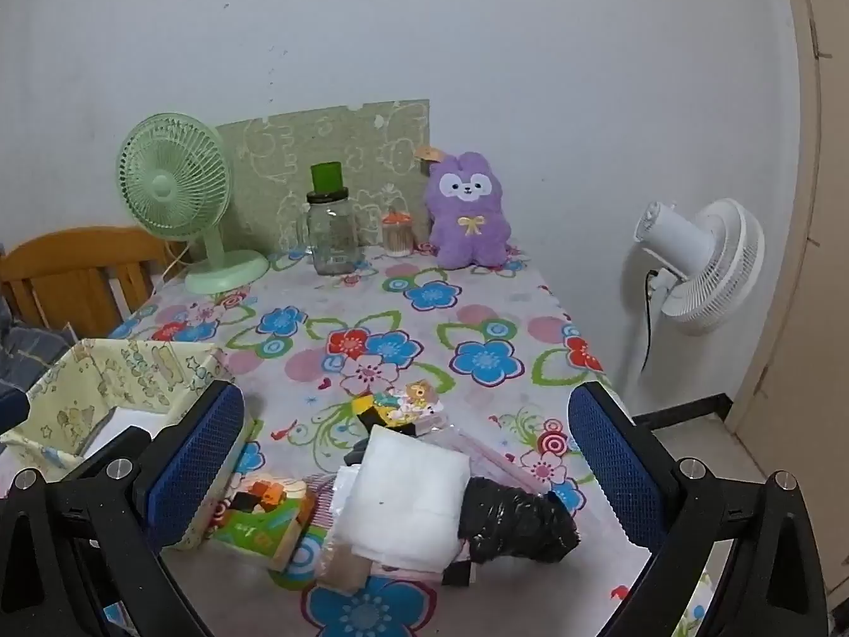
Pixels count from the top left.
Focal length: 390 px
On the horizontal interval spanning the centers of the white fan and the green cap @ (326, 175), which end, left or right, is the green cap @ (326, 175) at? left
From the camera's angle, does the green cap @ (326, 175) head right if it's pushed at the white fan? yes
